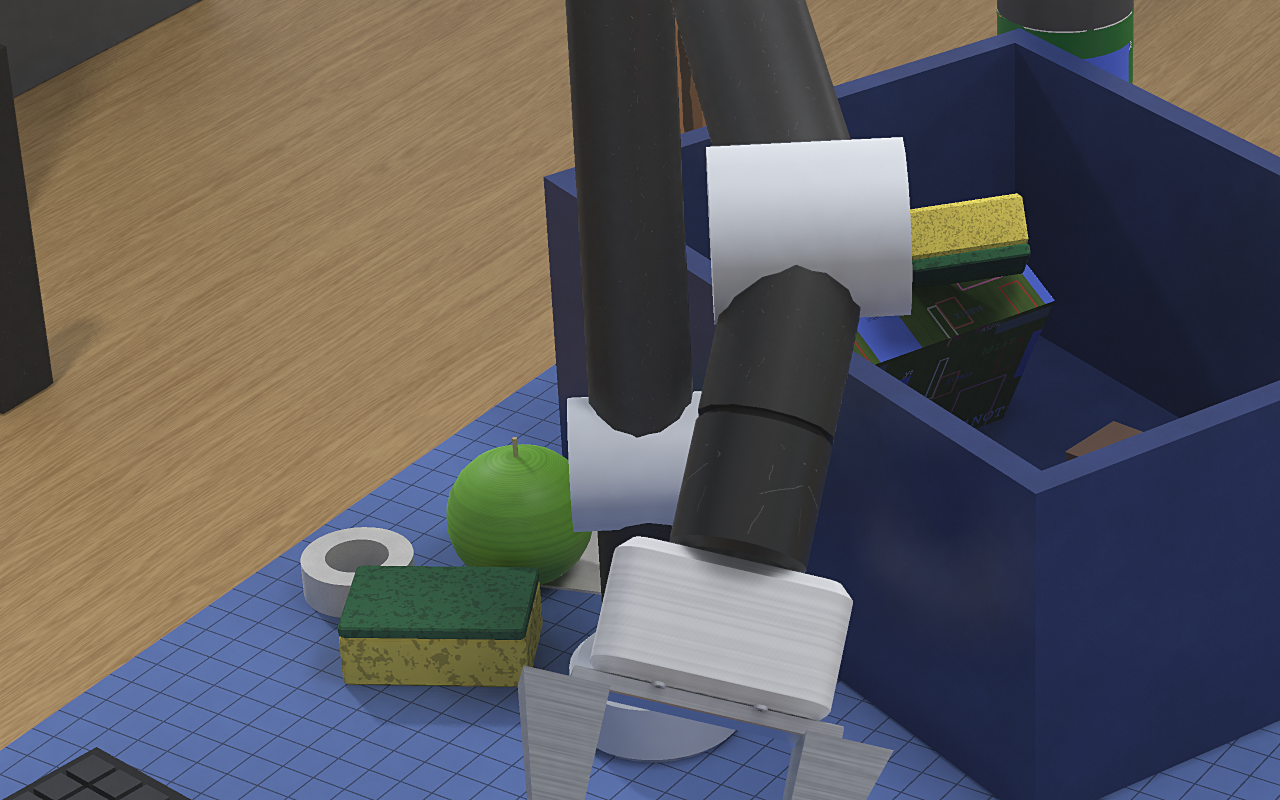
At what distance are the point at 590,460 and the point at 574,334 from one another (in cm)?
25.3

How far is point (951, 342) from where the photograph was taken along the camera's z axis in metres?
1.886

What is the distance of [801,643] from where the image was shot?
1.222 meters

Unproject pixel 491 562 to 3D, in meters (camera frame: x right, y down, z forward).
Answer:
(-0.072, 0.079, 1.834)

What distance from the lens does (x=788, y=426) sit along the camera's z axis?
123.1 centimetres

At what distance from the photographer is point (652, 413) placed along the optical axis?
65.37 inches

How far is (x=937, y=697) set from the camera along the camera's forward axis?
5.589ft

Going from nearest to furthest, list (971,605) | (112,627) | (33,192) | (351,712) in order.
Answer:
1. (971,605)
2. (351,712)
3. (112,627)
4. (33,192)

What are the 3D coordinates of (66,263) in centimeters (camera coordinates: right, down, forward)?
(-59.1, -14.1, 387.3)

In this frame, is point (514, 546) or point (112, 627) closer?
point (514, 546)

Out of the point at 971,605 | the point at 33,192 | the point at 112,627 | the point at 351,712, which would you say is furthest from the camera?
the point at 33,192

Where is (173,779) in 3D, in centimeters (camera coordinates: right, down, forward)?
(-21.5, 17.5, 173.3)

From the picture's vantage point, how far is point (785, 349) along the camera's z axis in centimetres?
123.7

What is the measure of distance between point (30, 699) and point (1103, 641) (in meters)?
1.669

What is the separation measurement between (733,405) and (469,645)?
1.847ft

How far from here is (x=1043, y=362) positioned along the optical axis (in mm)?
2038

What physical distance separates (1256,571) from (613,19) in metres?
0.381

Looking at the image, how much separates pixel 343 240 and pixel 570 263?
2.022 meters

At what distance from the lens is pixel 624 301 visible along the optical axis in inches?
64.71

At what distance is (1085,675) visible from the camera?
5.392ft

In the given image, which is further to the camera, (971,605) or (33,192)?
(33,192)

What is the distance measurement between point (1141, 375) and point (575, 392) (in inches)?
12.10
